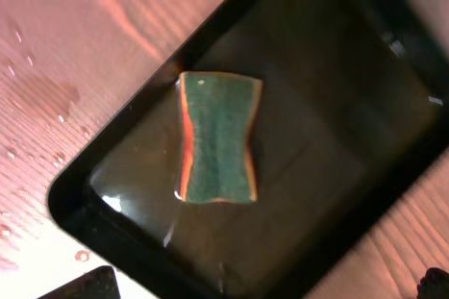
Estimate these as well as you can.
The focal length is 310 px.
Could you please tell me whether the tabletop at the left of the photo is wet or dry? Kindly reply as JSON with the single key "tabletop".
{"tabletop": "wet"}
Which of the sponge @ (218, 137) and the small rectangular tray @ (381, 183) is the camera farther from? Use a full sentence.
Measured from the camera, the farther of the sponge @ (218, 137) and the small rectangular tray @ (381, 183) is the small rectangular tray.
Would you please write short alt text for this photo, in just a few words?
Green sponge in a black tray
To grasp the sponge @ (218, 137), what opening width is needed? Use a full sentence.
The real-world width of the sponge @ (218, 137) is close to 4.7 centimeters.
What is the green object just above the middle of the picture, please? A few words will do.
A sponge with orange edges
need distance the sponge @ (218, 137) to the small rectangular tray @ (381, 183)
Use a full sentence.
The actual distance between the sponge @ (218, 137) and the small rectangular tray @ (381, 183) is close to 14.7 centimeters.
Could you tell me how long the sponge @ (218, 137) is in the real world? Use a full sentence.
The physical length of the sponge @ (218, 137) comes to roughly 9.0 centimeters.
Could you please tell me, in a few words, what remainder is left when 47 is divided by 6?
A remainder of 5
